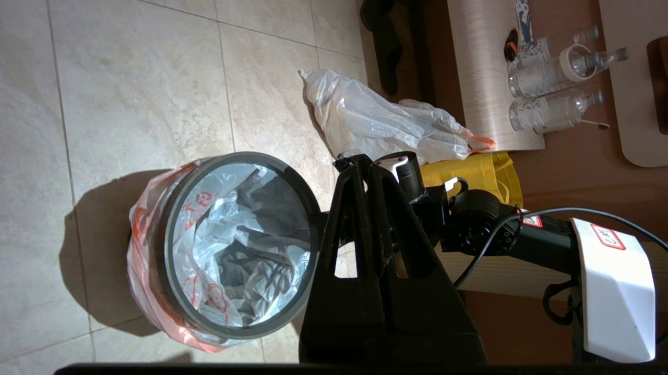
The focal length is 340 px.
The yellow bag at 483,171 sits 84cm from the camera.
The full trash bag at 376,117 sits 89cm from the camera.
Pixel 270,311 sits 49cm from the camera.
